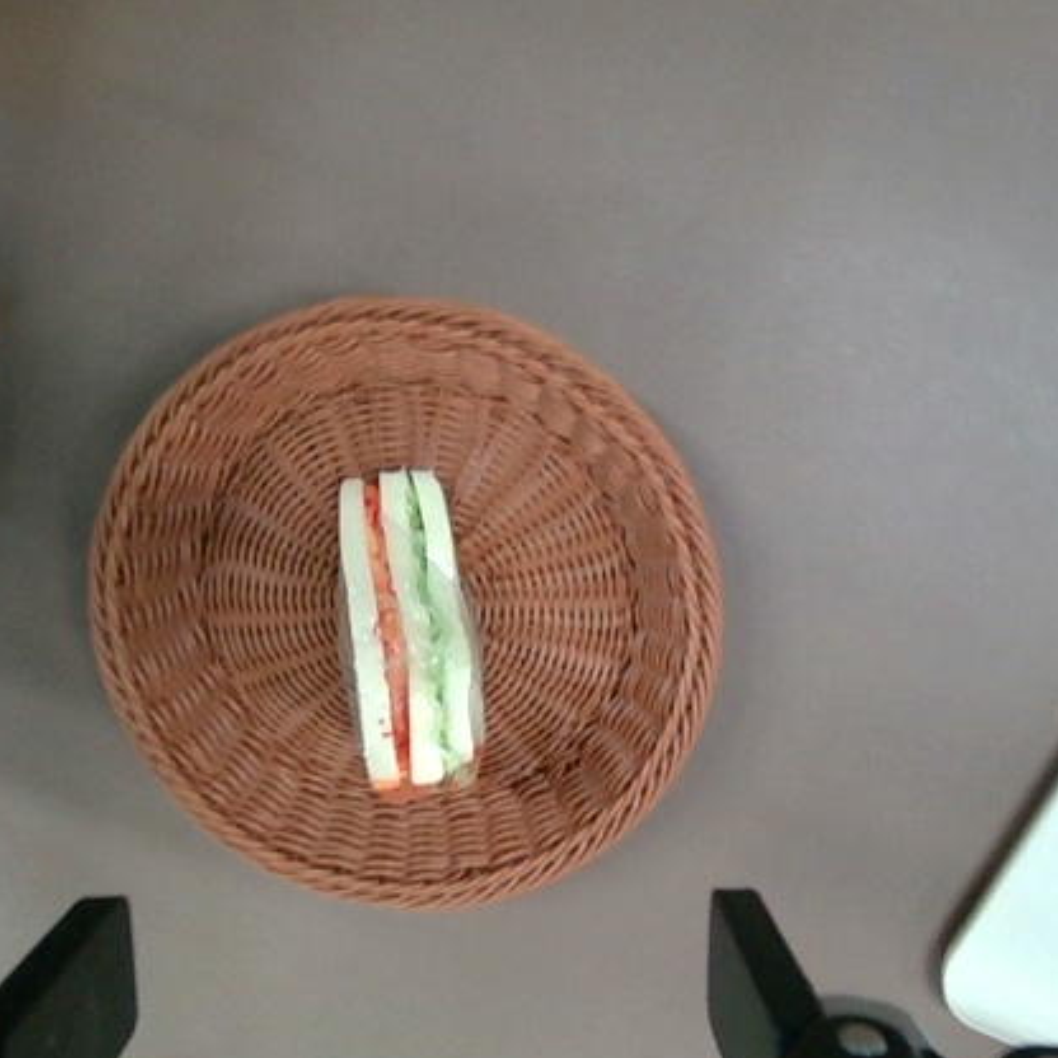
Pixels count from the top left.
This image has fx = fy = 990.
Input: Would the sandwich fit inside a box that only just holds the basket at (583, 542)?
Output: yes
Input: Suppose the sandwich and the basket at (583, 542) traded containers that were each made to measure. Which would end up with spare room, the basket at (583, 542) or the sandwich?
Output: the sandwich
